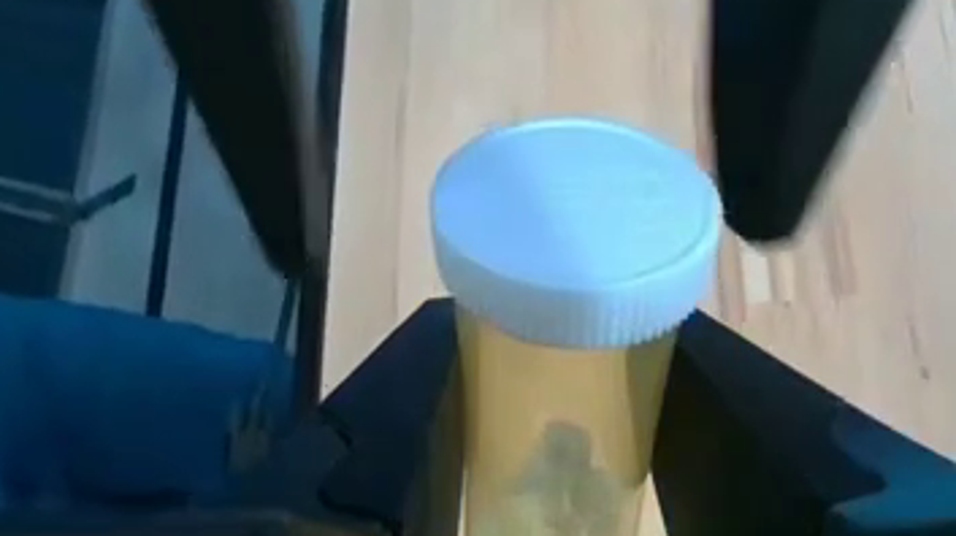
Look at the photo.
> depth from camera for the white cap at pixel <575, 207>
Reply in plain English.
That's 83 mm.
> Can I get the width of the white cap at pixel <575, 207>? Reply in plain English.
Around 26 mm across.
